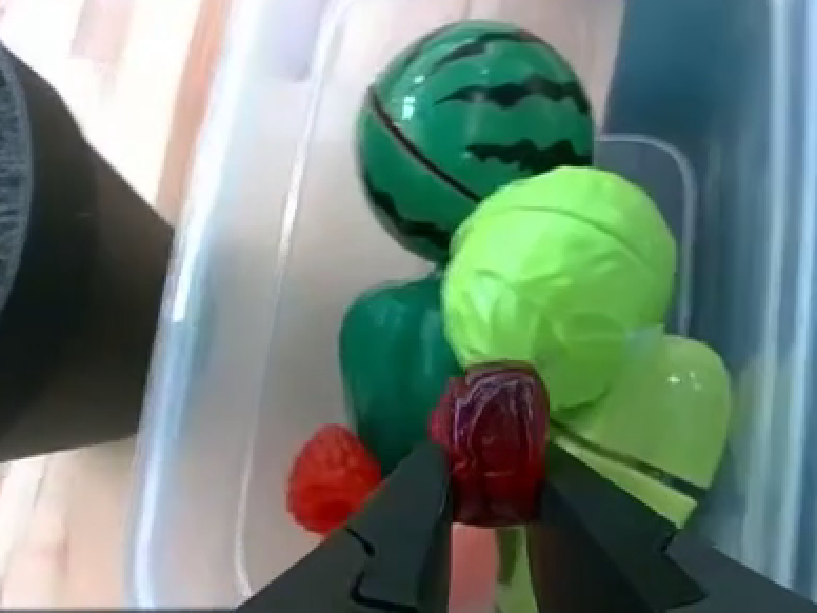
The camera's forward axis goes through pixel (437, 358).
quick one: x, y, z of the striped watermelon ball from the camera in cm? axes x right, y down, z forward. (0.9, -5.6, 15.4)
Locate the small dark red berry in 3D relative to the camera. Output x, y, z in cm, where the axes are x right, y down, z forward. (0.8, 1.1, 9.6)
